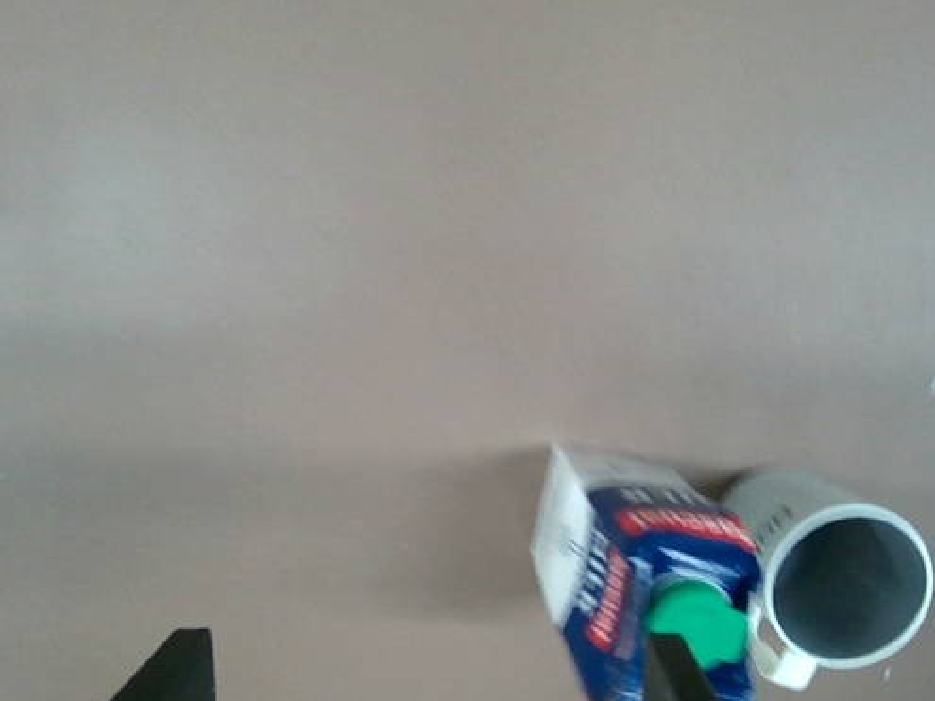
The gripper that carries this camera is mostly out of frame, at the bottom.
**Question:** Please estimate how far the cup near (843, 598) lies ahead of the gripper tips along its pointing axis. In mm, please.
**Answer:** About 230mm

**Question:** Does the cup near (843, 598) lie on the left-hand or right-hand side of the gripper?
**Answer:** Right

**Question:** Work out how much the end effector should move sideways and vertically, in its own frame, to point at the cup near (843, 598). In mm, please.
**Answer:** Right 212mm, down 67mm

